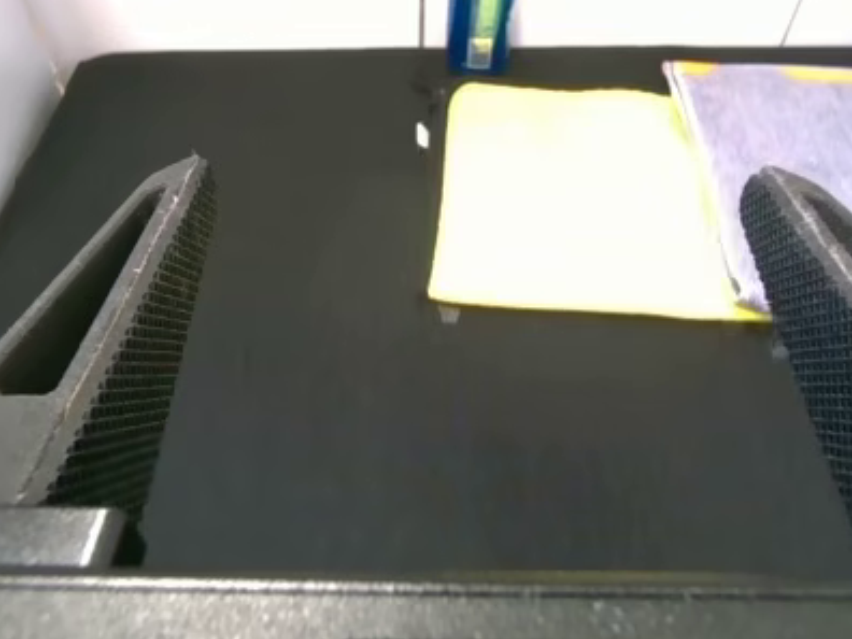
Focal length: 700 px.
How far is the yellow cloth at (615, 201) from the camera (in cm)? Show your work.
Physical span: about 22.8 cm
Edge pixels: (443, 191), (712, 207)
Span in the image = sqrt((712 - 443)^2 + (207 - 191)^2) = 269 px
Depth = focal length * physical span / span in the image = 700 * 22.8 / 269 = 59.3 cm
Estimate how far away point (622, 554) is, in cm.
37.7
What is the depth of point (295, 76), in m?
0.750
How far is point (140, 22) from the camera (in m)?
0.720
